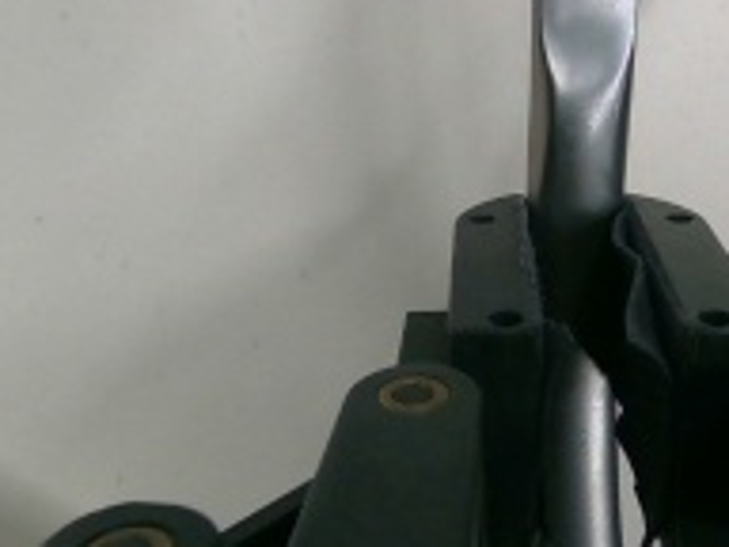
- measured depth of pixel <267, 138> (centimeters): 11.7
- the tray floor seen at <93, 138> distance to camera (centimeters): 11.3
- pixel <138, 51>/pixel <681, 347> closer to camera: pixel <681, 347>
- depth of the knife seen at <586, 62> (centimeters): 9.5
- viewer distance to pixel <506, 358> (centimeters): 7.9
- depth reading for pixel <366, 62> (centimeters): 11.9
